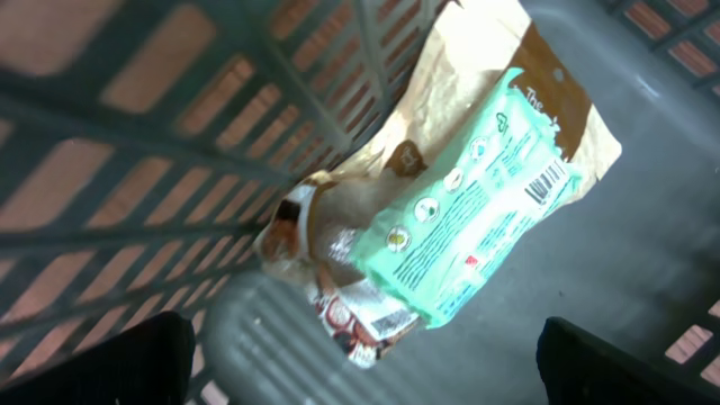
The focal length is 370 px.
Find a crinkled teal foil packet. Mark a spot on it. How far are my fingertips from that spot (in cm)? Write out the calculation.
Where the fingertips would meet: pixel (357, 332), depth ≈ 9.5 cm
Crinkled teal foil packet: pixel (431, 249), depth ≈ 17.9 cm
Ahead = object depth - fingertip depth = 17.9 - 9.5 = 8.4 cm
Right of the fingertips ≈ 3.5 cm
Down from the fingertips ≈ -1.1 cm
Total distance = sqrt(ahead^2 + right^2 + down^2) = sqrt(8.4^2 + 3.5^2 + (-1.1)^2) = 9.2 cm
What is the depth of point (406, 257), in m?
0.17
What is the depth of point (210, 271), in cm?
20.6
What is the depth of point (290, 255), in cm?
21.3
